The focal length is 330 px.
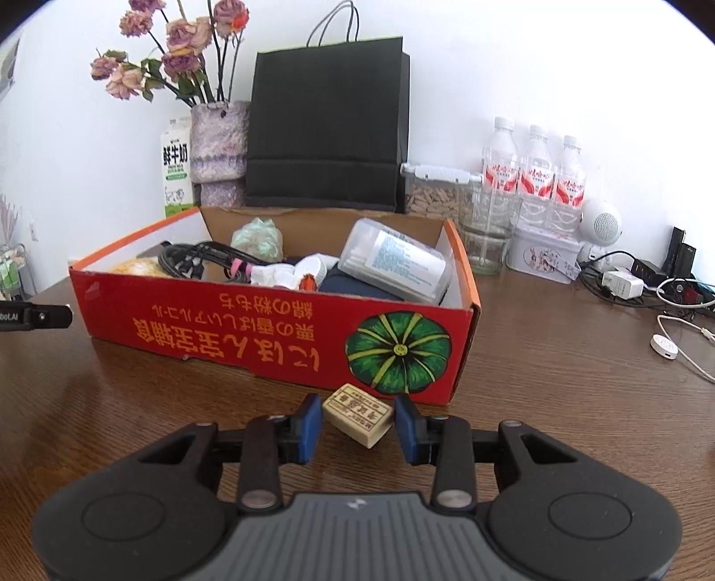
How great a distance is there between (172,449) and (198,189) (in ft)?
2.160

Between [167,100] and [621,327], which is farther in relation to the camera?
[167,100]

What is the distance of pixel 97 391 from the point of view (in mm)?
188

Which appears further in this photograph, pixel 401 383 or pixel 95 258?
pixel 95 258

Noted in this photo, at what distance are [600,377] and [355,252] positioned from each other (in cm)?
23.7

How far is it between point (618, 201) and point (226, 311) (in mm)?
656

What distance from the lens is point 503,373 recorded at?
23.7 cm

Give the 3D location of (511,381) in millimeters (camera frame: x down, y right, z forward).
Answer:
(44, 114, 228)

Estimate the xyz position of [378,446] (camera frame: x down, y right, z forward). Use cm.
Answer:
(6.9, 1.1, 17.6)

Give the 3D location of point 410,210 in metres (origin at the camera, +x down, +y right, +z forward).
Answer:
(-0.167, 0.077, 0.471)

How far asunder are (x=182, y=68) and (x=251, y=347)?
0.501 m

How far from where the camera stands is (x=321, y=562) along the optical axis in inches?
1.59

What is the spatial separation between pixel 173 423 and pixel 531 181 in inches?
21.85

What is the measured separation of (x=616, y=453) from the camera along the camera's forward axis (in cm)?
16.0

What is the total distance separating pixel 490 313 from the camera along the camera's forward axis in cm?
32.1

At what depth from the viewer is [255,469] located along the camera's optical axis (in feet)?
0.217

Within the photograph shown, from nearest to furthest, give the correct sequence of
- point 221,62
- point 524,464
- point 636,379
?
point 524,464, point 636,379, point 221,62

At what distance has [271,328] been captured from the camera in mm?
194

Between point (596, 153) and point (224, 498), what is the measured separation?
2.248 ft

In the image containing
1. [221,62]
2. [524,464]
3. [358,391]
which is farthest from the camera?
[221,62]

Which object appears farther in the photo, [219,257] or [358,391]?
[219,257]

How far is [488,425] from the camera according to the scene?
0.625ft

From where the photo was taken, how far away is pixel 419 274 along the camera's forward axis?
24.6cm
